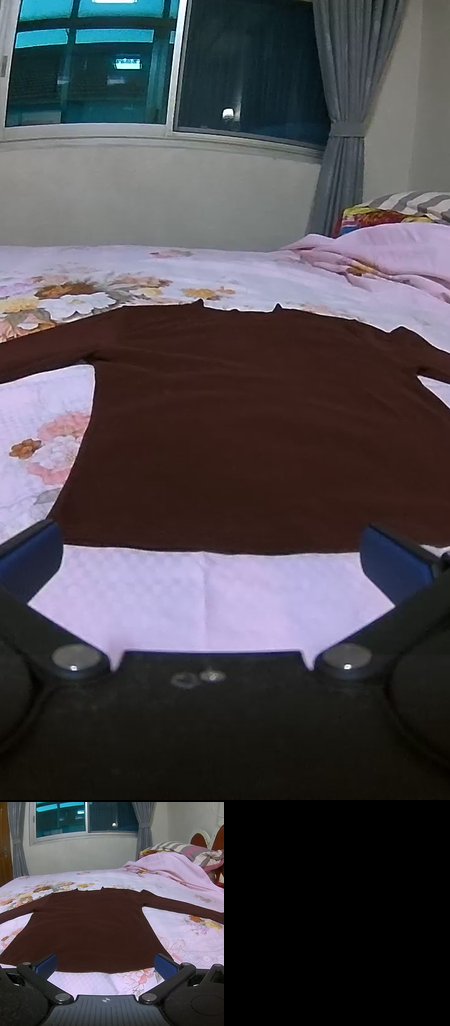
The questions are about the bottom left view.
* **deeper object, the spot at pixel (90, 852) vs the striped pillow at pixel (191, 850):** The spot at pixel (90, 852).
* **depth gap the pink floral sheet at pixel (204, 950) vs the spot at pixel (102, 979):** 5.8 centimeters.
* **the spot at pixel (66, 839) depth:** 180.3 centimeters.
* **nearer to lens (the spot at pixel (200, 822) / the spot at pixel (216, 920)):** The spot at pixel (216, 920).
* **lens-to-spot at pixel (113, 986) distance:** 24.0 centimeters.
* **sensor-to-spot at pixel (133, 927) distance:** 41.2 centimeters.
